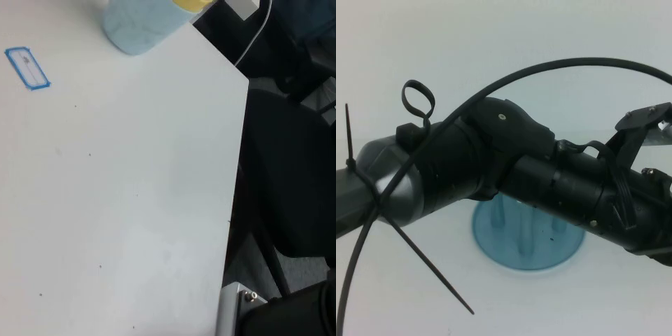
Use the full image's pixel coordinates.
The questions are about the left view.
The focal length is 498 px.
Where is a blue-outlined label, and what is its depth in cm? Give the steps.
Pixel: (27, 66)
Opposite edges: (15, 47), (40, 88)
Apparent span = √((40 − 15)² + (88 − 47)²) = 48 px
Real span ≈ 4.0 cm
Distance = focal length × real span / apparent span = 498 × 4.0 / 48 = 41.5 cm
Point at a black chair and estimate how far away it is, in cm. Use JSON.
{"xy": [295, 190], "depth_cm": 127.2}
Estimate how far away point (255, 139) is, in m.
1.248
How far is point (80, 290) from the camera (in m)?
0.359
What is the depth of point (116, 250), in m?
0.401
